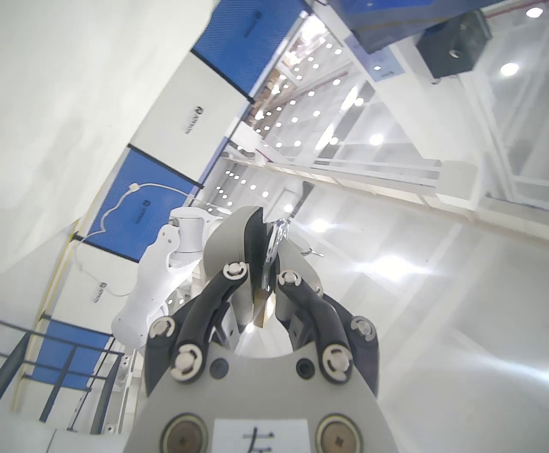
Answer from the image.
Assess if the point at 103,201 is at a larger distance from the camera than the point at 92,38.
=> yes
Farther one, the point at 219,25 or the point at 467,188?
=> the point at 467,188
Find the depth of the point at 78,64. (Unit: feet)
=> 0.6 ft
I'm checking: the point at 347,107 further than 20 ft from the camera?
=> yes
